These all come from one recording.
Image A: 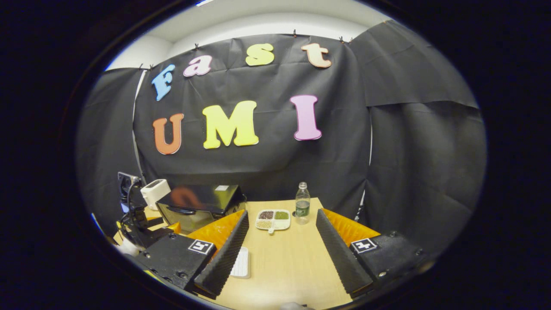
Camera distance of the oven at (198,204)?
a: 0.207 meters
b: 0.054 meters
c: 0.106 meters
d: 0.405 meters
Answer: d
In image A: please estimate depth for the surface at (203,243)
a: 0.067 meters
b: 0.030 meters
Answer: a
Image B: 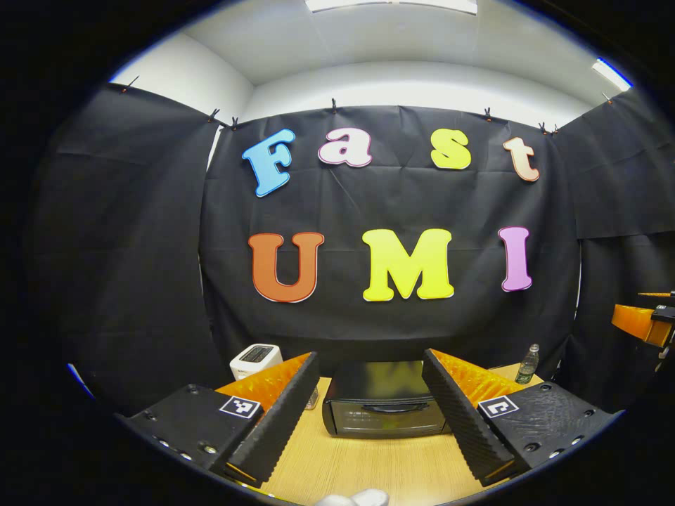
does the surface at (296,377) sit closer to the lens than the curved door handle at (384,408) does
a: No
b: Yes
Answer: b
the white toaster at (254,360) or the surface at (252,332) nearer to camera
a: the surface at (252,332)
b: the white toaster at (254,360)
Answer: b
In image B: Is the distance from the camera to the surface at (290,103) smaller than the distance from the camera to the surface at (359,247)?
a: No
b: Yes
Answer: a
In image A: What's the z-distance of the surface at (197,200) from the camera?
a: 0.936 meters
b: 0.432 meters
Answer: b
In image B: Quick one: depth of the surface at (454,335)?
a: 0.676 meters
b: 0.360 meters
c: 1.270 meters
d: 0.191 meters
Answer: a
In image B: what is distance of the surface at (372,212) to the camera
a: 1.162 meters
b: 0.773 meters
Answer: b
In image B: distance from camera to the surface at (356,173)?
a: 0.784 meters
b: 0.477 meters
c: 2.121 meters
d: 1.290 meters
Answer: a
